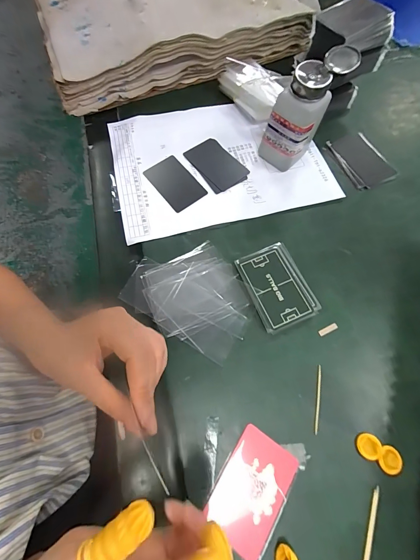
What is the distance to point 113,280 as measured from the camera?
356 mm

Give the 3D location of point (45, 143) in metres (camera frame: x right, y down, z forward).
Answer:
(-0.842, -0.703, 1.313)

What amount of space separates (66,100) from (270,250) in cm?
37.2

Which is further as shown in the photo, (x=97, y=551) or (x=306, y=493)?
(x=306, y=493)

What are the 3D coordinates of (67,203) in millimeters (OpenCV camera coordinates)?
(-665, -361, 1241)

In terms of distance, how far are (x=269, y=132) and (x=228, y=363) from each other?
288mm

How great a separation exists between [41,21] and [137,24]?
18.6 cm

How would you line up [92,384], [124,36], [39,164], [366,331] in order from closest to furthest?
[92,384], [366,331], [124,36], [39,164]

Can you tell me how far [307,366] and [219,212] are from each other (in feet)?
0.672

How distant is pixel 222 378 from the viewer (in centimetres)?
31.6

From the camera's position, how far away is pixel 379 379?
32.1 centimetres

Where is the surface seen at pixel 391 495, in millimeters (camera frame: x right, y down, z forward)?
(158, 185, 299)

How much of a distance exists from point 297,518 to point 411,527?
9.4cm

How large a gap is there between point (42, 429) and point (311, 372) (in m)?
0.281

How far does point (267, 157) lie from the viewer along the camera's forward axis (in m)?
0.393

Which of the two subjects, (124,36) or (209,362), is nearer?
(209,362)

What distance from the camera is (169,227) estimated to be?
0.362 metres

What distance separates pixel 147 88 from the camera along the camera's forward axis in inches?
16.34

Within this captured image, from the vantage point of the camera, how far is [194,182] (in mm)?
383

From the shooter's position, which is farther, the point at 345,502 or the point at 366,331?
the point at 366,331

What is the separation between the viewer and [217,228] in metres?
0.366

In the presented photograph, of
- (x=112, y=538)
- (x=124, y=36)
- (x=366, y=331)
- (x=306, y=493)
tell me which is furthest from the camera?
(x=124, y=36)

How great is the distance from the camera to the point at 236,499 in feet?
0.950
